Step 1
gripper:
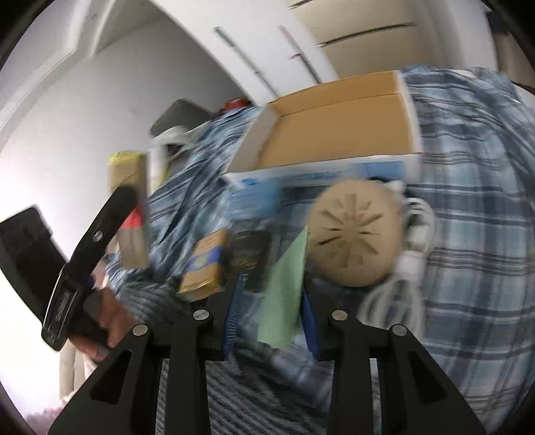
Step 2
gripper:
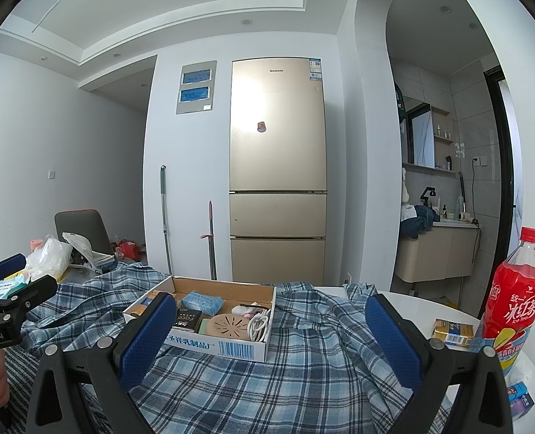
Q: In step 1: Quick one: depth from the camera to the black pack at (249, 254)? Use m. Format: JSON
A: {"answer_m": 0.193}
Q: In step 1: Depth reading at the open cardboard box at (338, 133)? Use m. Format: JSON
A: {"answer_m": 0.239}
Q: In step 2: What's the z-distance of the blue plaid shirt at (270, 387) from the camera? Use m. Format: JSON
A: {"answer_m": 0.217}
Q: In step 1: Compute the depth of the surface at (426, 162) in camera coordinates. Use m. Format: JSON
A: {"answer_m": 0.149}
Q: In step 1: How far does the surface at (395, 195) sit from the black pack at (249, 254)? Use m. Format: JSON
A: {"answer_m": 0.137}
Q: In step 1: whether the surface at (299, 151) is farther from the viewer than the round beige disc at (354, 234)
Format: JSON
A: {"answer": true}
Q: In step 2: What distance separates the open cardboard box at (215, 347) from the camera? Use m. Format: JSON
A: {"answer_m": 0.270}
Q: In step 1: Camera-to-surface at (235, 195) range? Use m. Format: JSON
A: {"answer_m": 0.249}
